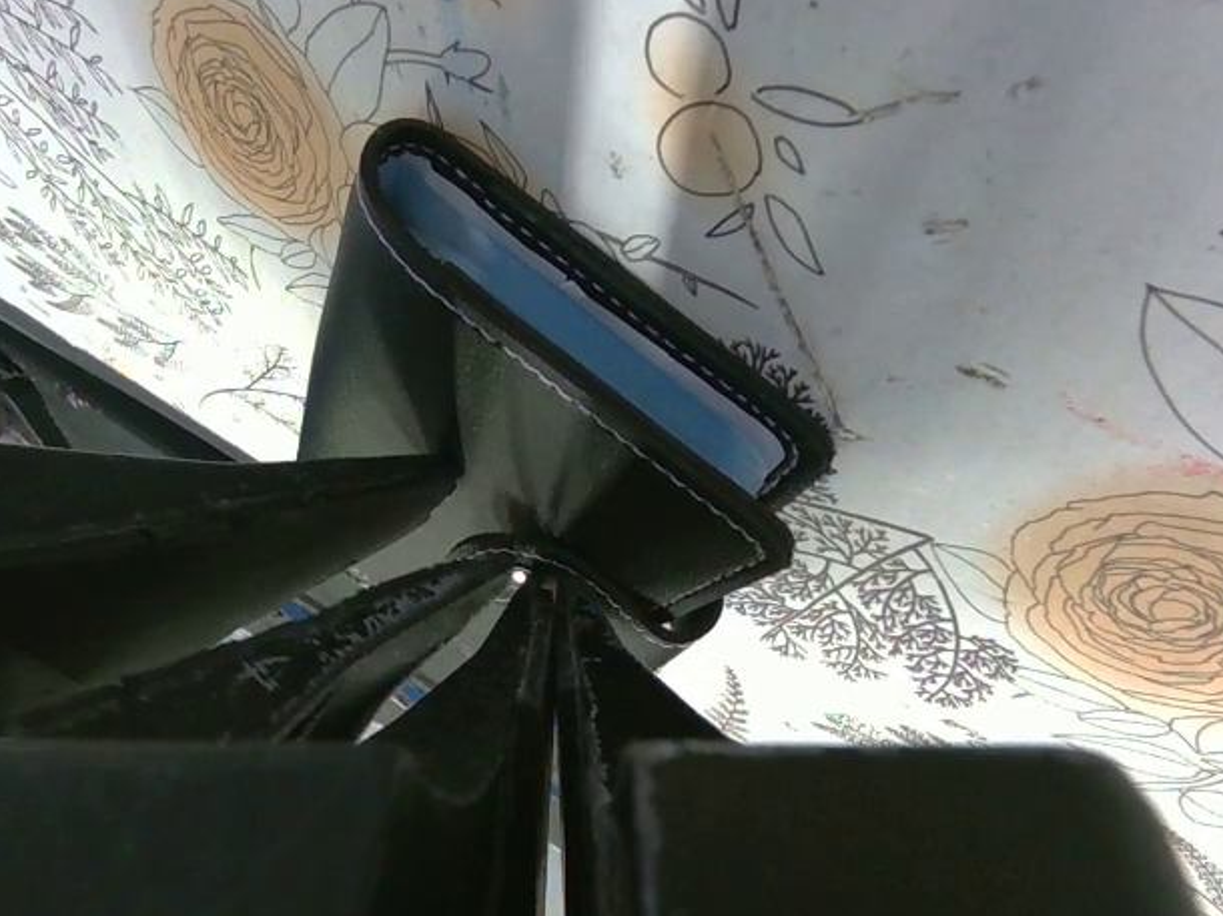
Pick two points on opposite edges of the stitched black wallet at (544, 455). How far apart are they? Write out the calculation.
Physical size ≈ 7.3 cm
Edge pixels: (330, 290), (723, 592)
Size in the image = √((723 - 330)² + (592 - 290)²) = 496 px
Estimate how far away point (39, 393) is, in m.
0.31
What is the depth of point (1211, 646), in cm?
10.3
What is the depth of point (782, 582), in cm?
14.2
